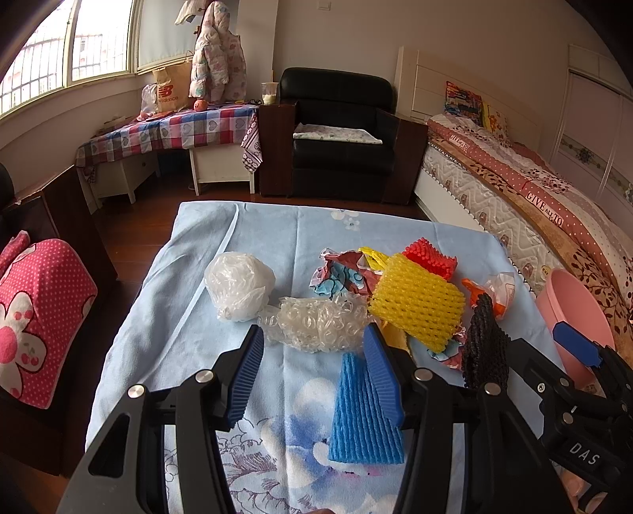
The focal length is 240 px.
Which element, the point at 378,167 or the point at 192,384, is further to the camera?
the point at 378,167

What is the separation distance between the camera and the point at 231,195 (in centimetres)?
136.7

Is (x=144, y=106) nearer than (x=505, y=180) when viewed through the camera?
No

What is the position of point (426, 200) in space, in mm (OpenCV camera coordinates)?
(638, -394, 1262)

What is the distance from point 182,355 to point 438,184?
1324 millimetres

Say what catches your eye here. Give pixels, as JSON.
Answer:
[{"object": "pink bucket", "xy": [573, 305]}, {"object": "black foam net", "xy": [484, 344]}, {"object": "blue foam net", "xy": [362, 415]}]

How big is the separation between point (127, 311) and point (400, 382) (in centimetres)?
101.8

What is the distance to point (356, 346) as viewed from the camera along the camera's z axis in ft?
0.596

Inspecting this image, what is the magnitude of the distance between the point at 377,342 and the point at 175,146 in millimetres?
1462

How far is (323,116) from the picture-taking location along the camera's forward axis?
1.391 m

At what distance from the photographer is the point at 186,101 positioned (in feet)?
3.740

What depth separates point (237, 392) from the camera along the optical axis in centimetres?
7.5

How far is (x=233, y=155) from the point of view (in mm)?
1218

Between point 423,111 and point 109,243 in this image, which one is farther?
point 423,111

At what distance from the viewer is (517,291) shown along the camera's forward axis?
268mm

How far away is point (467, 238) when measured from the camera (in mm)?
345

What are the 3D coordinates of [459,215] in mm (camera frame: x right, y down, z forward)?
(669, -249, 975)

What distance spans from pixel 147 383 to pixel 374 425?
18.5 cm
